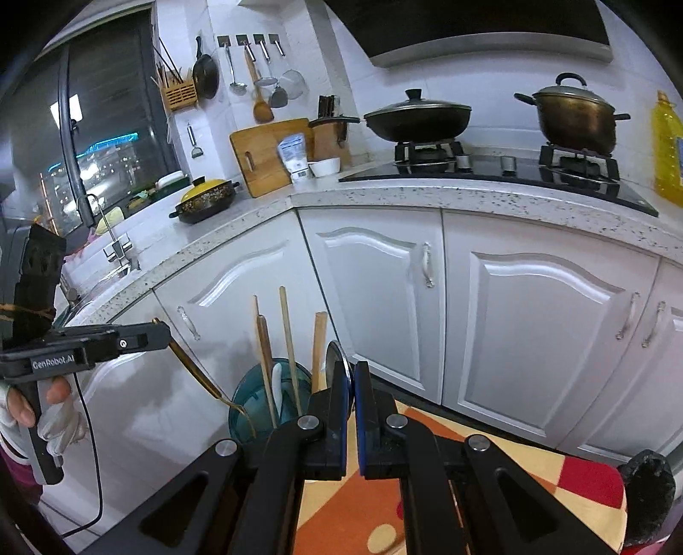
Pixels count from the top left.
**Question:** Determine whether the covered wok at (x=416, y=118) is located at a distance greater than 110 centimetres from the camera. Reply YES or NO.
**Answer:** NO

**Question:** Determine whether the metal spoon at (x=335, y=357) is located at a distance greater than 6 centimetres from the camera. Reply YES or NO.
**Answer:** YES

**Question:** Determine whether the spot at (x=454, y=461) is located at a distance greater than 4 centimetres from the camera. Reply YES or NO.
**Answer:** YES

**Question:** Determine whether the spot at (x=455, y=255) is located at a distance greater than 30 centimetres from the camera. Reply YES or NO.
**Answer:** YES

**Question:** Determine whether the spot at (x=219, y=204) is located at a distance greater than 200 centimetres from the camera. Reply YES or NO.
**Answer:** NO

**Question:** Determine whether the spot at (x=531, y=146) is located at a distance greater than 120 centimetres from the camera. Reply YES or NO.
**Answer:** NO

